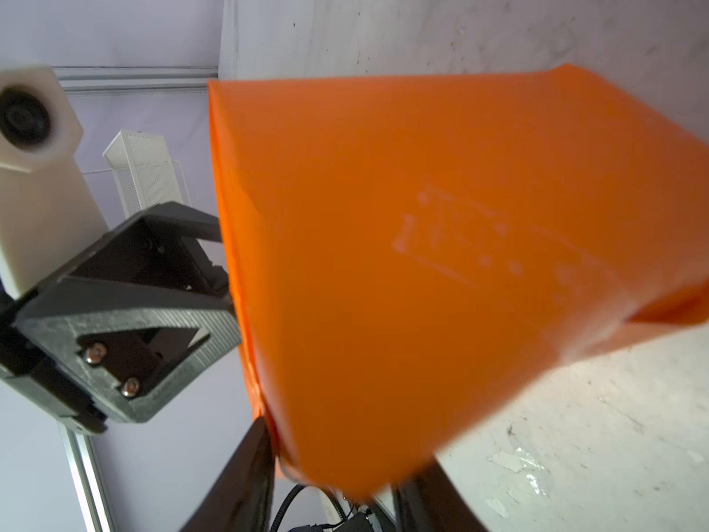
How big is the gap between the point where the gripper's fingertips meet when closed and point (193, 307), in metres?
0.060

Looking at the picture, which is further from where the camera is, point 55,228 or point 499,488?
point 499,488

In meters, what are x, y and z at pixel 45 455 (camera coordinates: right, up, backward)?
(-0.518, -0.298, -0.465)

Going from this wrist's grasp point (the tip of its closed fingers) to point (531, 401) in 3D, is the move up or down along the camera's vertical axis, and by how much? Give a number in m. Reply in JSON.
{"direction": "down", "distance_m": 0.020}

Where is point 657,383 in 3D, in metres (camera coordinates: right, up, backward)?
(0.111, -0.040, -0.122)

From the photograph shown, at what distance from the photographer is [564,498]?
168 millimetres

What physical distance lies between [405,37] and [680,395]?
0.196m

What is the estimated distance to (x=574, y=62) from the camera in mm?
114

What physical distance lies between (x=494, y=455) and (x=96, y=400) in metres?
0.224

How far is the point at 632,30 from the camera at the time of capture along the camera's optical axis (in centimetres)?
10.1

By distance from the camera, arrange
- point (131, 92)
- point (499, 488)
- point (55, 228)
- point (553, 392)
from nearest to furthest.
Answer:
point (55, 228), point (553, 392), point (499, 488), point (131, 92)

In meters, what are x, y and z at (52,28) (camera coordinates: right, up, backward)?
(-0.466, 0.344, -0.412)

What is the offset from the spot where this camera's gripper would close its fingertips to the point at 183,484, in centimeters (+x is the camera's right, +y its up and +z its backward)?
(-32.9, -35.4, -47.8)

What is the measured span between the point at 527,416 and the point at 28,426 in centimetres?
71.3

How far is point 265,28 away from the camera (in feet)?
1.098

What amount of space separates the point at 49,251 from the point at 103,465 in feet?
1.961

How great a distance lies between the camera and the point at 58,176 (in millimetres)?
120

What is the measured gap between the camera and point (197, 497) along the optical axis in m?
0.585

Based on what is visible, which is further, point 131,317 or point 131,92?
point 131,92

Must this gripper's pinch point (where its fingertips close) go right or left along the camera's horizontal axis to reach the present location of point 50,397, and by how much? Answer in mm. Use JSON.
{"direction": "left", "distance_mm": 115}

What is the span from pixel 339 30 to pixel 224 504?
26.7cm

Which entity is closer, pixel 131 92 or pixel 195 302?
pixel 195 302

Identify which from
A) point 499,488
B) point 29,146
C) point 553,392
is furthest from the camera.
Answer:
point 499,488

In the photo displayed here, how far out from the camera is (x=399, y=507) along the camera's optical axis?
8.1 centimetres

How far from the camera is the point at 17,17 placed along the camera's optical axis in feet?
1.247

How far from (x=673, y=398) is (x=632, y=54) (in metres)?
0.112

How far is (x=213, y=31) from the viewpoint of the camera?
512mm
